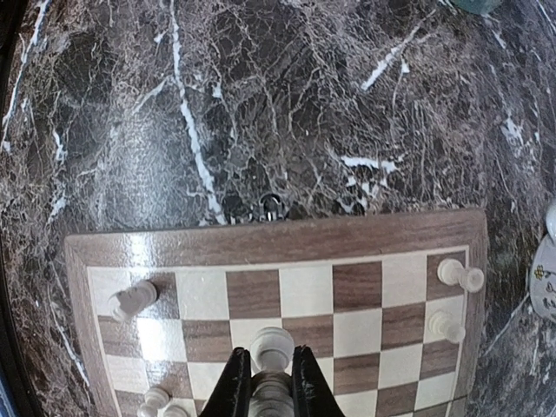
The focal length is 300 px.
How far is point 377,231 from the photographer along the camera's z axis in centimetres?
16.6

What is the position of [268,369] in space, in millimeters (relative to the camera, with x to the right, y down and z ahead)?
(-1, 49, 82)

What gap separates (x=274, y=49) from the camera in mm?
192

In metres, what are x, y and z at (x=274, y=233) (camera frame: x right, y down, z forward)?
(0.002, 0.013, 0.167)

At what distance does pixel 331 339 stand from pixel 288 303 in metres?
0.035

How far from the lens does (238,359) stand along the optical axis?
8.0 centimetres

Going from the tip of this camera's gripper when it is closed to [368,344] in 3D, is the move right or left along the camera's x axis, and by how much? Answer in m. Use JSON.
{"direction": "right", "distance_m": 0.061}

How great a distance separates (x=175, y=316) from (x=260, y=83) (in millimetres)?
161

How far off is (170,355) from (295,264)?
0.326 feet

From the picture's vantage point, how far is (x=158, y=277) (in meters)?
0.168

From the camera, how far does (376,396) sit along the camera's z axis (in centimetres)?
16.4

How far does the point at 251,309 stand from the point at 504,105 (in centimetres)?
25.7

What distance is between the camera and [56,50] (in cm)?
19.5

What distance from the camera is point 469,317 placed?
0.536ft

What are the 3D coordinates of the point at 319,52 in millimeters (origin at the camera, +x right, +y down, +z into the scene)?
(35, -112, 191)

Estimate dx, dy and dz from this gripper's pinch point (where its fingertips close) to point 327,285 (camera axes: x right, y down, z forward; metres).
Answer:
(0.033, -0.008, 0.072)

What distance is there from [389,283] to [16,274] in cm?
29.9

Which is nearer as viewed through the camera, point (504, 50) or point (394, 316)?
point (394, 316)

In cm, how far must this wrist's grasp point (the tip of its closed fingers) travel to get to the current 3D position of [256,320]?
7.5

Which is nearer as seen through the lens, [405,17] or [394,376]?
[394,376]

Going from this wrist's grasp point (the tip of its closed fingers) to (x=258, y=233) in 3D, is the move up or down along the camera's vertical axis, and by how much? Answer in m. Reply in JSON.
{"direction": "up", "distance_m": 0.038}

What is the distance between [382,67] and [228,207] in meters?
0.149

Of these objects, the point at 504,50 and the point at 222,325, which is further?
the point at 504,50

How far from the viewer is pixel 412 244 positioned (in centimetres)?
16.5

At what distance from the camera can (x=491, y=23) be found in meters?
0.188
